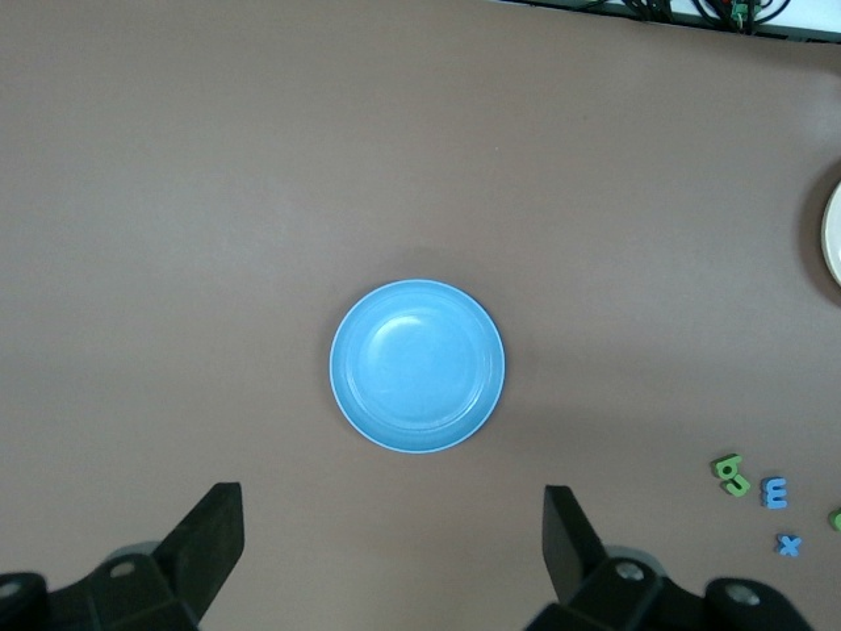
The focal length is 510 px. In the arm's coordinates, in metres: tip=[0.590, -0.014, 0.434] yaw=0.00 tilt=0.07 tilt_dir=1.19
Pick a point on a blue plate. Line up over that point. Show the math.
Blue plate: at (415, 355)
Where the gripper would land: (407, 365)
Error right in the image ≈ 0.010 m
Error up in the image ≈ 0.012 m
Image right, in the arm's axes = (cos(yaw), sin(yaw)) = (cos(0.00), sin(0.00)) = (1.000, 0.000)
Image up, in the arm's axes = (-sin(yaw), cos(yaw)) = (0.000, 1.000)
Move = error right × image right + error up × image up = 0.010 × (1.000, 0.000) + 0.012 × (0.000, 1.000) = (0.010, 0.012) m
Goal = tip + move = (0.590, -0.014) + (0.010, 0.012) = (0.600, -0.002) m
Length of the move = √(0.010² + 0.012²) = 0.016 m
Lined up before moving (within 0.02 m)? 0.016 < 0.02, so yes
